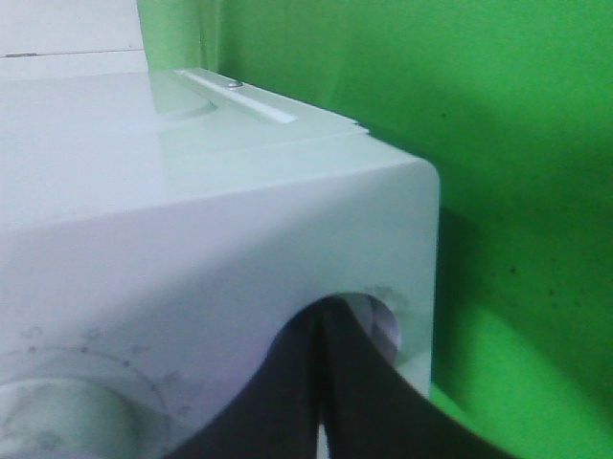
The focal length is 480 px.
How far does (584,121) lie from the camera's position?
0.090 m

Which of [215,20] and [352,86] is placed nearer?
[352,86]

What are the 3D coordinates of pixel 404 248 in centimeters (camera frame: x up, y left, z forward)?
(-0.8, -2.2, 10.7)

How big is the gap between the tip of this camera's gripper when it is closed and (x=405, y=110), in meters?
0.070

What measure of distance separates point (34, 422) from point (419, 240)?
80 millimetres

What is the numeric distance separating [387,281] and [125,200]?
0.190 ft

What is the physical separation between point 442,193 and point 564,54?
1.90 inches

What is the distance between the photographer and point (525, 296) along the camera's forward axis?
4.43 inches

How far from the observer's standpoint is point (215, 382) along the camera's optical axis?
0.100 m

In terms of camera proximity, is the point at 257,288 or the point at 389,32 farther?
the point at 389,32

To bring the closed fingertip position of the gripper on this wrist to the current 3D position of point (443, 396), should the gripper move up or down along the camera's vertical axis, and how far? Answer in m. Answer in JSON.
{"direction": "down", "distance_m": 0.026}

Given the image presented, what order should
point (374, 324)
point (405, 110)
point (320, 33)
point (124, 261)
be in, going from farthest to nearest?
point (320, 33)
point (405, 110)
point (374, 324)
point (124, 261)

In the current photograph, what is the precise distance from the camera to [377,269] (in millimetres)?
106

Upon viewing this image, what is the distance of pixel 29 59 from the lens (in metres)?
0.691

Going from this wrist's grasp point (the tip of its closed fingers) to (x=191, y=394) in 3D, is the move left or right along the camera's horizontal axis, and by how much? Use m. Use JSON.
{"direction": "left", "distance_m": 0.024}

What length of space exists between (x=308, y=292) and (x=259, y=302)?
1.1cm

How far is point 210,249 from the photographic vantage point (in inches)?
3.58

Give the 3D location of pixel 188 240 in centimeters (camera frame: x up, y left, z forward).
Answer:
(-0.5, 2.2, 8.9)

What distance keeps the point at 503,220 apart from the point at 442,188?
21 millimetres

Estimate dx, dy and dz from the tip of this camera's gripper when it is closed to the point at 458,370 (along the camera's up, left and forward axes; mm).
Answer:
(-15, -44, 20)

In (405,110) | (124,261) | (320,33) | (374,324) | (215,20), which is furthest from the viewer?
(215,20)

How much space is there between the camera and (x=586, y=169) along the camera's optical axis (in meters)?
0.091

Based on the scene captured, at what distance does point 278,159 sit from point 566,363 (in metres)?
0.078

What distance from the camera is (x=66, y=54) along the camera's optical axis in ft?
2.286

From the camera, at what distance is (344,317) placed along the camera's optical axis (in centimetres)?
10.2

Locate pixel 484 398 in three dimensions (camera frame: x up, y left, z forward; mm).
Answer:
(-51, -49, 133)
